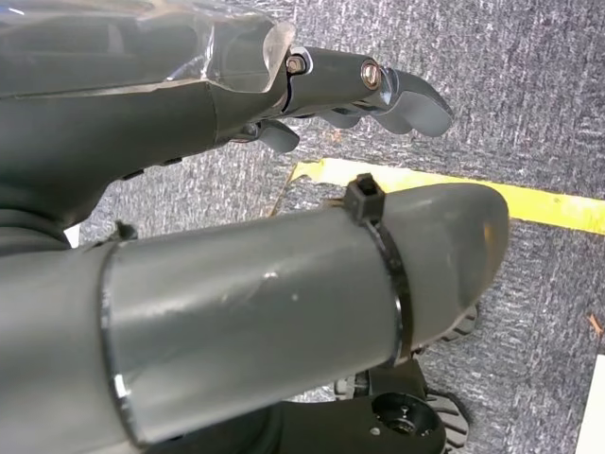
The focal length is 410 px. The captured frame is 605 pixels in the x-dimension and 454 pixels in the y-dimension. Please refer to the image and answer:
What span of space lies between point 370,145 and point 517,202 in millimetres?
240

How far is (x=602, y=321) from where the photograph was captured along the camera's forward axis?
0.490 metres

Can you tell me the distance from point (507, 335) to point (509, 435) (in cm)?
15.0

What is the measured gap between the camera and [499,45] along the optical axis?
0.531 metres

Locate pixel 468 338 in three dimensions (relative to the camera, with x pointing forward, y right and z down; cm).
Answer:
(58.8, 24.8, 16.6)

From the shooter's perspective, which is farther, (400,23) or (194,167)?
(194,167)

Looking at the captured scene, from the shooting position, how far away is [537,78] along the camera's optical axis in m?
0.509

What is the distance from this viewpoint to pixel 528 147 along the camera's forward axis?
52.2 centimetres

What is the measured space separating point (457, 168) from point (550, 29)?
0.213 meters

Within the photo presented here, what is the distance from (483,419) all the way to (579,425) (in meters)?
0.126

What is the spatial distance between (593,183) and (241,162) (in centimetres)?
58.1

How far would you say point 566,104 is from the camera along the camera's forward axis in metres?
0.493

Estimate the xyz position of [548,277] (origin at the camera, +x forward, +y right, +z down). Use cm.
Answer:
(52.1, 33.4, 6.9)

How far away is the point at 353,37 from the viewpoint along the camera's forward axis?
648mm

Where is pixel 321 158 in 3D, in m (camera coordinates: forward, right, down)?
(0.699, 0.034, -0.117)

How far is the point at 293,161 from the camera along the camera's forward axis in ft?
2.398

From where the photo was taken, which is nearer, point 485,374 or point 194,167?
point 485,374

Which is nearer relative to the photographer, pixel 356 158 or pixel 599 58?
pixel 599 58

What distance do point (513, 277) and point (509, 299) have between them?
0.032 meters

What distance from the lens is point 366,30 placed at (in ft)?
2.084

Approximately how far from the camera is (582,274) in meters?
0.499
